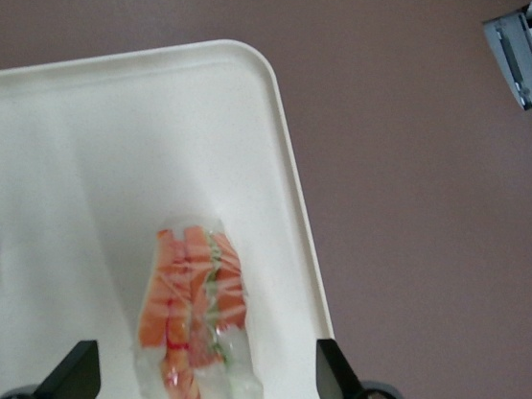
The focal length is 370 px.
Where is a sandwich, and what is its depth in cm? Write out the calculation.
Position in the image: (196, 321)
Edges: (138, 345), (244, 326)
Apparent size = √((244 − 138)² + (345 − 326)²) = 108 px
Actual size ≈ 5.2 cm
Depth = focal length × actual size ÷ apparent size = 370 × 5.2 ÷ 108 = 17.8 cm
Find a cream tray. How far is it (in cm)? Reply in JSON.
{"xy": [115, 129], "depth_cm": 24.8}
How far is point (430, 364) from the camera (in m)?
0.264
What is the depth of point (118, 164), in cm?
24.6
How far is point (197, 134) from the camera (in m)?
0.255
